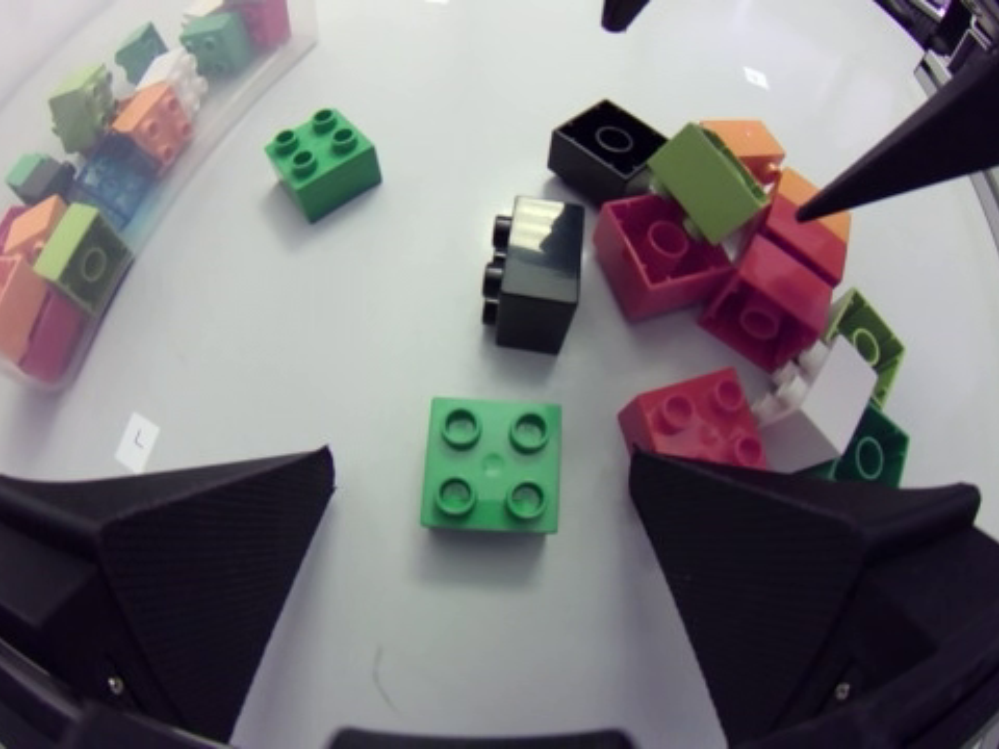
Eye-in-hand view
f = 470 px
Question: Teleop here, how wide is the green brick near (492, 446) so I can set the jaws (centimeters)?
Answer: Roughly 3.1 centimeters.

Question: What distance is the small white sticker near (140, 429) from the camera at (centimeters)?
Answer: Roughly 12.6 centimeters.

